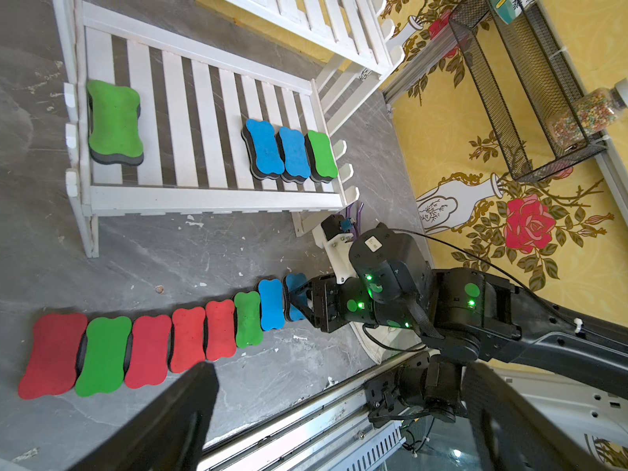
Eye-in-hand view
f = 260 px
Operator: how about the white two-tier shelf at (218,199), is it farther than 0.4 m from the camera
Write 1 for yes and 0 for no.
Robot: 0
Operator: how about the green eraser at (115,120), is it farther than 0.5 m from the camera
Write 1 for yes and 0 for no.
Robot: 0
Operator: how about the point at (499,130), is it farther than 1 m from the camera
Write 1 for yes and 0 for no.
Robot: 0
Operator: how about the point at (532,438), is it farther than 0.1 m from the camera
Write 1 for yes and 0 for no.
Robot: 0
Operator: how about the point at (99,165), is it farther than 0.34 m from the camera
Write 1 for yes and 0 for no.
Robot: 0
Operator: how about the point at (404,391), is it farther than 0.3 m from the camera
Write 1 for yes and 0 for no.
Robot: 1
